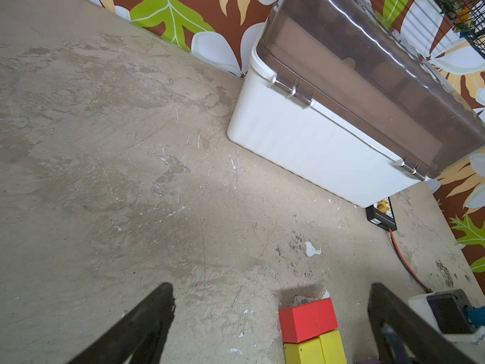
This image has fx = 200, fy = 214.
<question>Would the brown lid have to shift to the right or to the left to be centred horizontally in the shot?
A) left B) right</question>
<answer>A</answer>
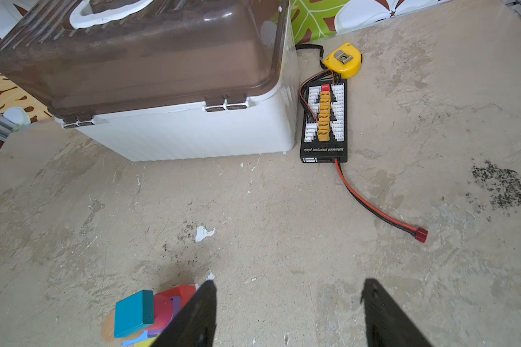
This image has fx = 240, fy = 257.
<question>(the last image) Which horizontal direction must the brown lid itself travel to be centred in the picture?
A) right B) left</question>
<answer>A</answer>
